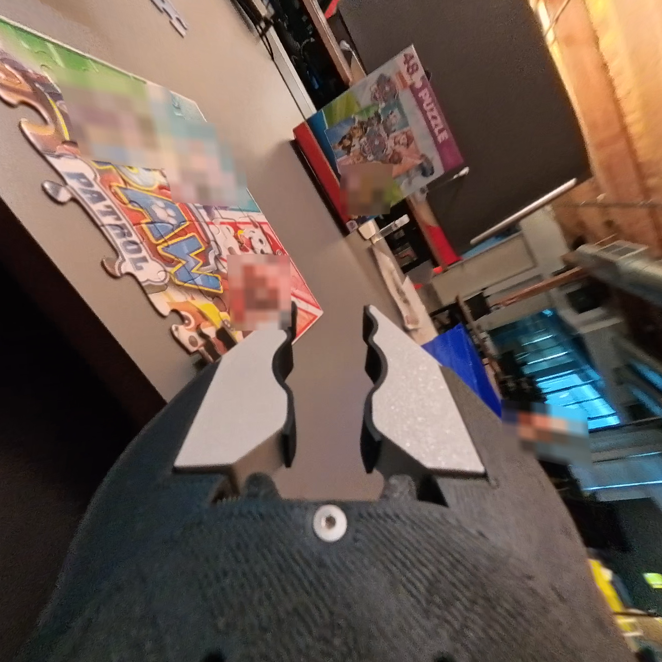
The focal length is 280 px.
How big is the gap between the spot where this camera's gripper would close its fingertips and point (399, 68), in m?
0.472

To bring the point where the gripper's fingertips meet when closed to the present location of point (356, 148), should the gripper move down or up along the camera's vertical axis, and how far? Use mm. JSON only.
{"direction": "up", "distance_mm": 276}

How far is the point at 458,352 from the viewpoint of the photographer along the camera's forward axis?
1.333ft

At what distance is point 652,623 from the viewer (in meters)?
2.346

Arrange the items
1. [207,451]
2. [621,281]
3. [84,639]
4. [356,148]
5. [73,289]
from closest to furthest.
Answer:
[84,639], [207,451], [73,289], [356,148], [621,281]

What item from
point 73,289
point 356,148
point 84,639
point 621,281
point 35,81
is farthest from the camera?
point 621,281

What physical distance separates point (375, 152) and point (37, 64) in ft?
1.307

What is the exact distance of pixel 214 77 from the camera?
0.315 m

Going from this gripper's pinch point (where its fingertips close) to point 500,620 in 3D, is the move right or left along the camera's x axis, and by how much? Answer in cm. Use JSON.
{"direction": "right", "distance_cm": 2.4}

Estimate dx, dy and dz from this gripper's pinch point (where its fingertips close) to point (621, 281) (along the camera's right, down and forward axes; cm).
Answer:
(410.2, -69.0, 377.4)

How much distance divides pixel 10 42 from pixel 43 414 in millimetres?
189

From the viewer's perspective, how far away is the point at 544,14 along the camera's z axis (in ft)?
12.504

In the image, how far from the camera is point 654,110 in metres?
3.025

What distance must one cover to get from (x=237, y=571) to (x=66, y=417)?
157mm

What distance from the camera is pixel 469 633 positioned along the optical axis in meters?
0.039

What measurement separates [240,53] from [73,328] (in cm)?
50.3

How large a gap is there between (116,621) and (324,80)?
7.596ft

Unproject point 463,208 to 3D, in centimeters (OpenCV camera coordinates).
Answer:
(24.7, -22.8, 51.8)

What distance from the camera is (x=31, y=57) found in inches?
5.81

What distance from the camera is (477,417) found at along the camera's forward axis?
0.244 feet

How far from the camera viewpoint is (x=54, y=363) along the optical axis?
0.146 metres

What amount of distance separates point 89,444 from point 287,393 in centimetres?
13.6

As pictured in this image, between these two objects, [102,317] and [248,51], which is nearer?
[102,317]

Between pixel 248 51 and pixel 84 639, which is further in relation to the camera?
pixel 248 51

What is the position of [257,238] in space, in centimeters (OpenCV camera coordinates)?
(-6.9, -8.6, 25.7)

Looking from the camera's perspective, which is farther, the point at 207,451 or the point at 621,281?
the point at 621,281

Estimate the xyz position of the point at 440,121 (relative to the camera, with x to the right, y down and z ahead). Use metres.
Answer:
(0.171, -0.327, 0.433)
